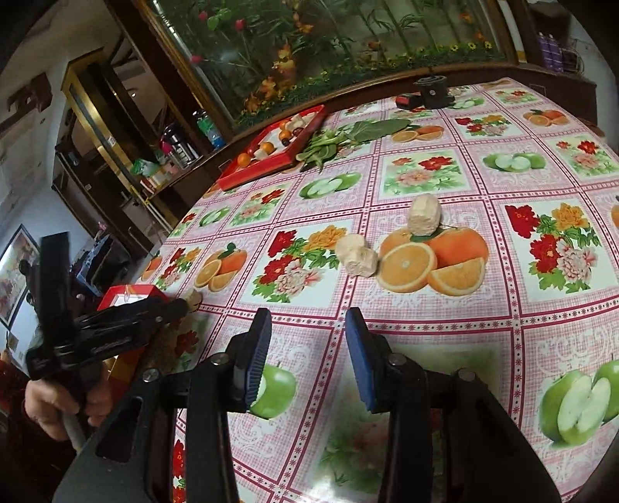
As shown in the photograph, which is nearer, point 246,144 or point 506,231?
point 506,231

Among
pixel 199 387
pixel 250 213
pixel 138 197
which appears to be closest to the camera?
pixel 199 387

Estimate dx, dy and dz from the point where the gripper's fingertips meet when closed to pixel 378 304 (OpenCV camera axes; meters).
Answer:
(0.047, -0.003, 0.026)

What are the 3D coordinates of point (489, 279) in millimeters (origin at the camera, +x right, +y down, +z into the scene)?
(120, 16, 123)

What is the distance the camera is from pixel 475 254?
140mm

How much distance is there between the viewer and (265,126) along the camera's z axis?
3.990 ft

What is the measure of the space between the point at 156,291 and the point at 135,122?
88.67 inches

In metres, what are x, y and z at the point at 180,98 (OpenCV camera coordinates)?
(-0.868, -1.079, 1.202)

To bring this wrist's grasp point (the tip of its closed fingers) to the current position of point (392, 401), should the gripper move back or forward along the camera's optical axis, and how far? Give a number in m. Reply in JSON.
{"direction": "back", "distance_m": 0.064}

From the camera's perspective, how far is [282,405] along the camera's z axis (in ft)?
0.435

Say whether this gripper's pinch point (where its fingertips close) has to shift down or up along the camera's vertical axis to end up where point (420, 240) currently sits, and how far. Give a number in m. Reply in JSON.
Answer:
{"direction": "up", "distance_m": 0.049}

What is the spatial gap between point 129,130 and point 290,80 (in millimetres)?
1590

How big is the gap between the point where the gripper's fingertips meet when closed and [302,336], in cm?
4.2

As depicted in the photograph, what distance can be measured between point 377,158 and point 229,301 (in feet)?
0.828

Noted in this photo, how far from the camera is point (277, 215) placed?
0.302 meters

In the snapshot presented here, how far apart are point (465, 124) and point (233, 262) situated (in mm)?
390

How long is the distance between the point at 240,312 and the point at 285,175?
265 millimetres

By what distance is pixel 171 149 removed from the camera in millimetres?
1565

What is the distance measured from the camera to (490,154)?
0.642 ft

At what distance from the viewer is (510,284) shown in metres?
0.112

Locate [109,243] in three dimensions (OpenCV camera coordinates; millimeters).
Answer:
(-3021, -186, 2734)

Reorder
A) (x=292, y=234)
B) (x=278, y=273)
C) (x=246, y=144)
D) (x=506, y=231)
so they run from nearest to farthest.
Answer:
(x=506, y=231)
(x=278, y=273)
(x=292, y=234)
(x=246, y=144)

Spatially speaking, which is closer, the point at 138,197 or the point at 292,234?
the point at 292,234

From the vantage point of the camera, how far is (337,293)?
17.7 centimetres

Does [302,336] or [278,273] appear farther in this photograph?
[278,273]

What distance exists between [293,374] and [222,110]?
1.573 metres

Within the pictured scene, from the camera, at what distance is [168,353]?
0.217 m
